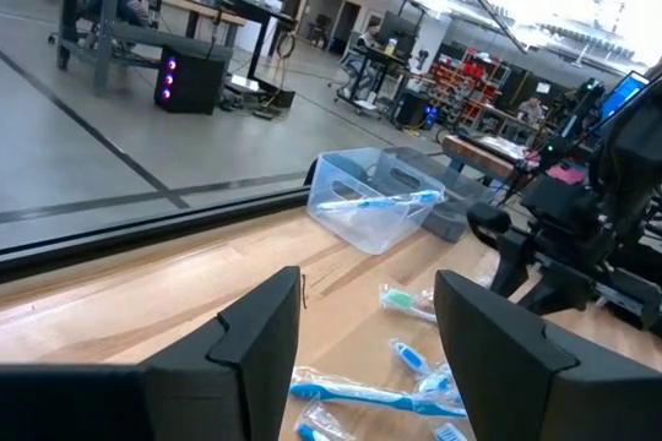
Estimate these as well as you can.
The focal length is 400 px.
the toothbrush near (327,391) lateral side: left
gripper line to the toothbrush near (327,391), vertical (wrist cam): 0.155 m down
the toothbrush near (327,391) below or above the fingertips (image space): below
